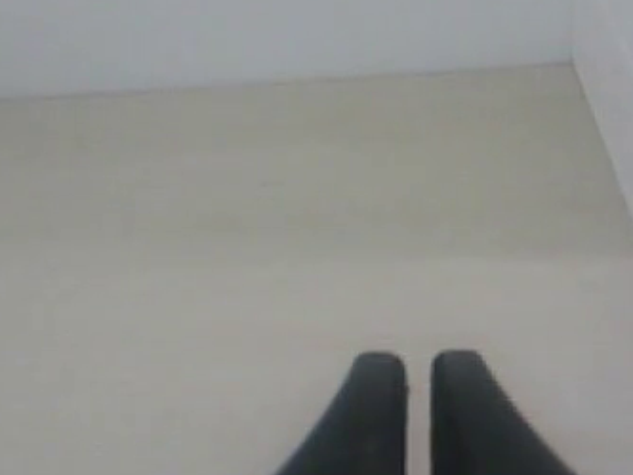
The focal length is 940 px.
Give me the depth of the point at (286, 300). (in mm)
About 471 millimetres.
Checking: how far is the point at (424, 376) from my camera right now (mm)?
Looks like 108 millimetres.
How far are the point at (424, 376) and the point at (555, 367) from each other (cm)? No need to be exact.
I'd say 32 centimetres.
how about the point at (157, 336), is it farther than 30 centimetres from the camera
Yes.
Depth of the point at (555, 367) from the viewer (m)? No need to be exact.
It's 0.41 metres away.
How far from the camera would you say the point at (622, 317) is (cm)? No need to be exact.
Its depth is about 43 centimetres.
